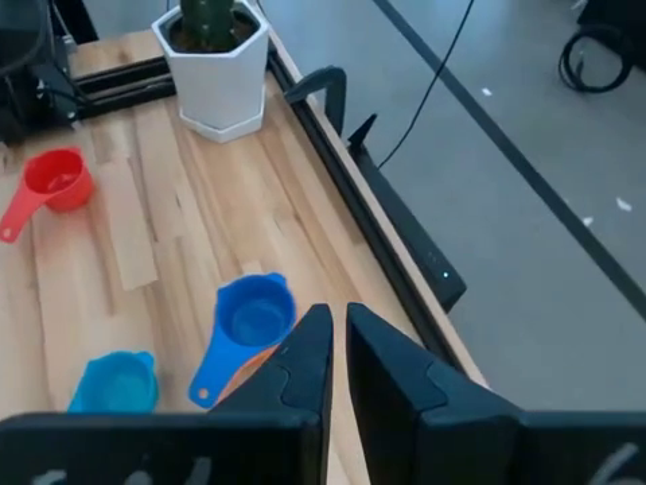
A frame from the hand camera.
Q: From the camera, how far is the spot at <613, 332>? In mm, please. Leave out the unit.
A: 1440
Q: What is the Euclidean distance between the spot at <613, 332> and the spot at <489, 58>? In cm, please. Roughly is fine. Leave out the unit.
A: 138
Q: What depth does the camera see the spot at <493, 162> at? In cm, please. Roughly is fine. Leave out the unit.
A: 179
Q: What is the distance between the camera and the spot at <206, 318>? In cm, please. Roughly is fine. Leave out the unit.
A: 49
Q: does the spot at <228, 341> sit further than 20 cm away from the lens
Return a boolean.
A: True
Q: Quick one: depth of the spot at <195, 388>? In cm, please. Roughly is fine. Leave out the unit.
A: 41
